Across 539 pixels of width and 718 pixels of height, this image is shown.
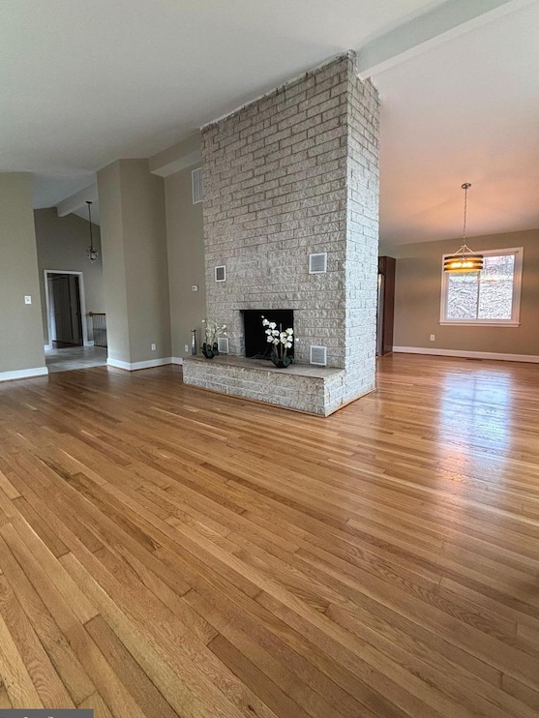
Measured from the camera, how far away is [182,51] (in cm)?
296

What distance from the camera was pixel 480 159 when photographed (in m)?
4.63

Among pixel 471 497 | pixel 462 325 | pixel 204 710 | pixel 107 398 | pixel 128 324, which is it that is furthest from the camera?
pixel 462 325

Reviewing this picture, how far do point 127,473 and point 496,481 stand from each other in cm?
243

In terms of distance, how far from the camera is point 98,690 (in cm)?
108

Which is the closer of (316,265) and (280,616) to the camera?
(280,616)

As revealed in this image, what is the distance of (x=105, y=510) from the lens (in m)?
2.01

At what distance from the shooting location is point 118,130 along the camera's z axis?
446 centimetres

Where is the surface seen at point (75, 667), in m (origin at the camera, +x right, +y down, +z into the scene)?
(-0.61, 0.96, 1.15)

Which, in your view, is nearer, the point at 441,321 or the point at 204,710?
the point at 204,710

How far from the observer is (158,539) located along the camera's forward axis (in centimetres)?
176

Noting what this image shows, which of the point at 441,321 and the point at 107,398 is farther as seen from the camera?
the point at 441,321

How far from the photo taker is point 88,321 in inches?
385

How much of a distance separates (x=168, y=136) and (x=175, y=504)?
16.7 feet

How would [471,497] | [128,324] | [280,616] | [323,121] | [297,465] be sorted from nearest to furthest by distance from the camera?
[280,616], [471,497], [297,465], [323,121], [128,324]

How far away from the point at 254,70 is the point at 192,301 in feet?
11.6

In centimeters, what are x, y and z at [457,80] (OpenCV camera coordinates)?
(193, -287, 342)

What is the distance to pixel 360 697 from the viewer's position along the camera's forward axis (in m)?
1.06

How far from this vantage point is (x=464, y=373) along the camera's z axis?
558 cm

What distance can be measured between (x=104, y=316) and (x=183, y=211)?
15.9ft

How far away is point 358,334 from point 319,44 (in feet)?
9.20

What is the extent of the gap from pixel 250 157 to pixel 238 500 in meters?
3.91

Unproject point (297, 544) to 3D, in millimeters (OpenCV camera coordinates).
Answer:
(132, 873, 1704)
